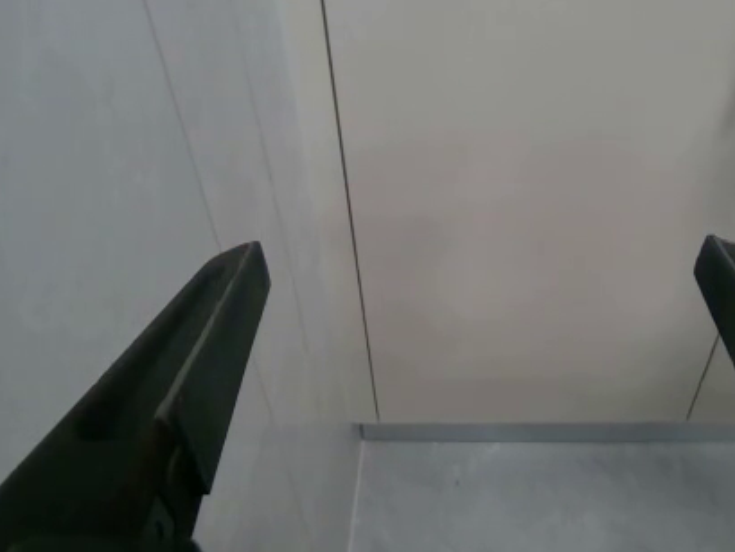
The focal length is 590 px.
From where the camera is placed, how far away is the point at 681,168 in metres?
0.477

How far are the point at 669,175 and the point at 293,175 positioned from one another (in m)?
0.322

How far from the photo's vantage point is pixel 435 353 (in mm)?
648

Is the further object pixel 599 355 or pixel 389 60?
pixel 599 355

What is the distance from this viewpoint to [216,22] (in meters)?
0.322

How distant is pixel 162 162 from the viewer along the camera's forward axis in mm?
273

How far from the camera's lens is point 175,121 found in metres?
0.282

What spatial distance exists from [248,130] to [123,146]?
0.135m

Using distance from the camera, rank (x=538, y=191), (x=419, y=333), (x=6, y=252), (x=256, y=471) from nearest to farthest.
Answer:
1. (x=6, y=252)
2. (x=256, y=471)
3. (x=538, y=191)
4. (x=419, y=333)

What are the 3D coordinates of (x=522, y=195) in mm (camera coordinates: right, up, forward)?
(140, 73, 511)

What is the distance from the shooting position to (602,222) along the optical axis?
51.9 centimetres

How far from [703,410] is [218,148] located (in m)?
0.644

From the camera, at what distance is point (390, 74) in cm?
45.9

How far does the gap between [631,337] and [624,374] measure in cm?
6.4

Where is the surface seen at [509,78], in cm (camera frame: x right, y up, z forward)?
(11.3, 15.6, 44.9)

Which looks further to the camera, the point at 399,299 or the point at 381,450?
the point at 381,450

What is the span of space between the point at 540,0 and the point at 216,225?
283 mm

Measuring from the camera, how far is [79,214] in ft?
0.728

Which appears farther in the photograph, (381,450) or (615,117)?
(381,450)

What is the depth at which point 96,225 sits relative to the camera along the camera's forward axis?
0.231 metres

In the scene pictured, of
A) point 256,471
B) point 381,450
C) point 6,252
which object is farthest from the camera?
point 381,450

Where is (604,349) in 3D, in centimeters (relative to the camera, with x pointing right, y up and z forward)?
(26.5, -8.2, 61.7)

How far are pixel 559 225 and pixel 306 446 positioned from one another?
0.307 metres
